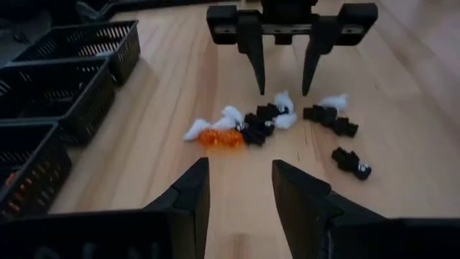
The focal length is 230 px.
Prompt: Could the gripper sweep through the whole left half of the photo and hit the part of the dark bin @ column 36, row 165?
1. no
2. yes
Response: 2

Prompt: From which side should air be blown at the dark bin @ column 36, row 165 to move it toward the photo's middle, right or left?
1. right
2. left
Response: 2

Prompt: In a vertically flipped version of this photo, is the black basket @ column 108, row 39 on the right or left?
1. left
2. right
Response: 1

